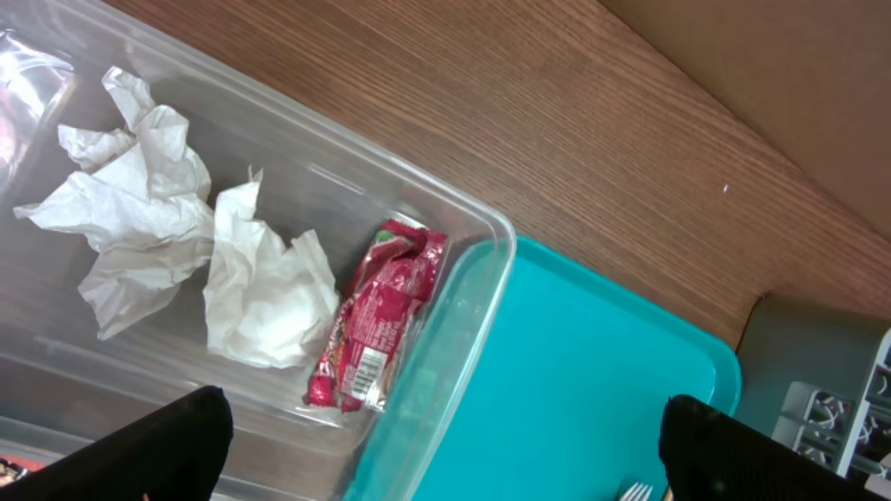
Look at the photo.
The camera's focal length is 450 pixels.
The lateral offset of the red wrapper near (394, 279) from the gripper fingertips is 3.5cm to the left.
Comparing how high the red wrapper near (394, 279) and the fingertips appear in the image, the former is higher.
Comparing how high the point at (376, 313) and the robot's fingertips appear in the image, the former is higher.
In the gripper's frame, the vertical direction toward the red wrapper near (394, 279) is down.
